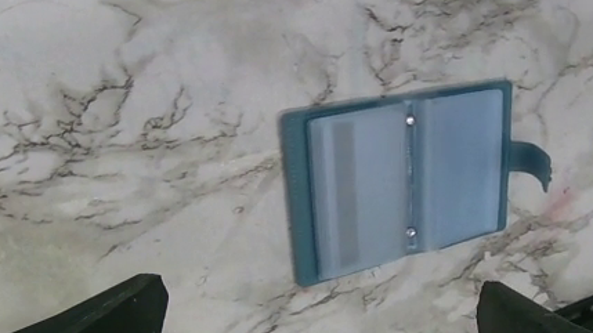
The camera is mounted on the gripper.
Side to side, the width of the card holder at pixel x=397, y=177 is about 9.9 centimeters.
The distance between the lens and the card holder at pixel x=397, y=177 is 31.8 centimeters.
